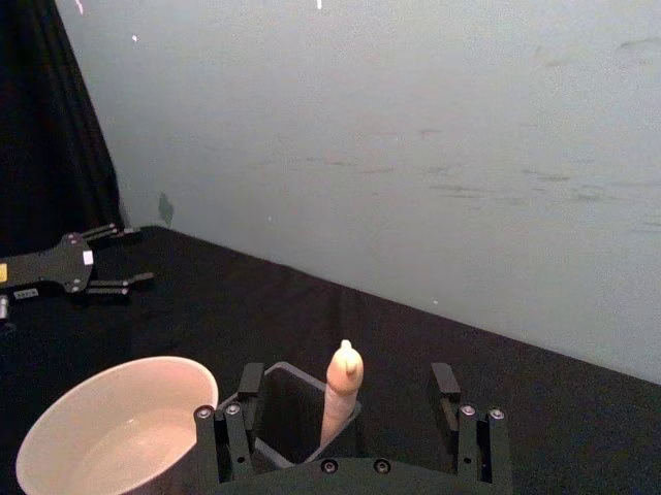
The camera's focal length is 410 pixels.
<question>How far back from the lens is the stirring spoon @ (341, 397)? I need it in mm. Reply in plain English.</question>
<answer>It's about 194 mm away.</answer>
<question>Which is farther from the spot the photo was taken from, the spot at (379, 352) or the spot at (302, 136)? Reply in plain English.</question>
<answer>The spot at (302, 136) is the farther one.</answer>
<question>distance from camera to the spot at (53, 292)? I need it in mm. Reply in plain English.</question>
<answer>Its depth is about 385 mm.</answer>
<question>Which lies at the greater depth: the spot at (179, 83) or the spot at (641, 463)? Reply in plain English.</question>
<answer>The farther one is the spot at (179, 83).</answer>
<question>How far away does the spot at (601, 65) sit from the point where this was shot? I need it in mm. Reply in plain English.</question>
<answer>I'd say 315 mm.</answer>
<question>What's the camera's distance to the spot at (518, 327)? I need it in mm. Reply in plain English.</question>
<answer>443 mm, roughly.</answer>
